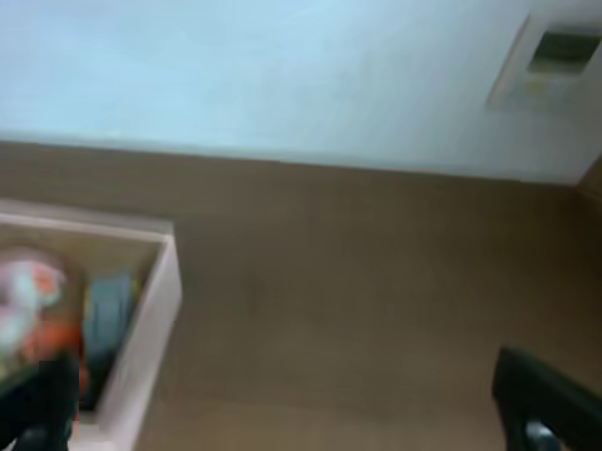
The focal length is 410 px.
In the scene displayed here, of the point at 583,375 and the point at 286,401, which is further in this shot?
the point at 583,375

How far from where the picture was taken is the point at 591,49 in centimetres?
57.7

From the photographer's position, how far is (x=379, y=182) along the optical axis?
670 mm

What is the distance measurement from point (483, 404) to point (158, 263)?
0.350m

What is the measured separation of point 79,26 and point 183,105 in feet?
0.554

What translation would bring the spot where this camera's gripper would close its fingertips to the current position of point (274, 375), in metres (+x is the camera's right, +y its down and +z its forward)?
(-0.021, 0.116, 0.314)

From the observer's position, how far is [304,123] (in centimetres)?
63.9

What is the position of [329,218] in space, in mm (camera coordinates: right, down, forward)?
(40, -10, 591)

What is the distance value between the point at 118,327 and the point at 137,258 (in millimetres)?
90

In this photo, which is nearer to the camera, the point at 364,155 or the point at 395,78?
the point at 395,78

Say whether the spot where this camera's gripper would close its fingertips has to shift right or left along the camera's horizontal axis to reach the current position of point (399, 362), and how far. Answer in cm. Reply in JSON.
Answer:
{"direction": "right", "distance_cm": 11.0}

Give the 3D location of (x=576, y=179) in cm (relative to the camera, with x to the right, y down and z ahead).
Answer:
(48.0, -8.0, 73.5)

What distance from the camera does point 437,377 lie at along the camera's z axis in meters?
0.433

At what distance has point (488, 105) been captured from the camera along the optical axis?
24.86 inches

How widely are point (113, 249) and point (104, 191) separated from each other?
0.660 feet

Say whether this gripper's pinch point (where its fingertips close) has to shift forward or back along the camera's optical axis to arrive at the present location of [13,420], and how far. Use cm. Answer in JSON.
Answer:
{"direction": "back", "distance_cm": 2.3}

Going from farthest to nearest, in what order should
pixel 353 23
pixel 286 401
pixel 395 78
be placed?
1. pixel 395 78
2. pixel 353 23
3. pixel 286 401

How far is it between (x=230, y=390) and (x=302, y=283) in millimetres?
157

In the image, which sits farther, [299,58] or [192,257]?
[299,58]

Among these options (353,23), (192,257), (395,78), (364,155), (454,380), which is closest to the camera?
(454,380)

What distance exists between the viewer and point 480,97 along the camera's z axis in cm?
62.1

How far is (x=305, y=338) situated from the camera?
1.461ft

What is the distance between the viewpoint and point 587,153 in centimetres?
69.7

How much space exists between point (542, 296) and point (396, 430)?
0.929ft

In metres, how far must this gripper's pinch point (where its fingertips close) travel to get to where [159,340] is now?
0.334

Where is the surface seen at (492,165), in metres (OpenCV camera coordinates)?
(0.323, -0.101, 0.708)

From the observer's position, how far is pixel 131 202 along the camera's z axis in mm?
563
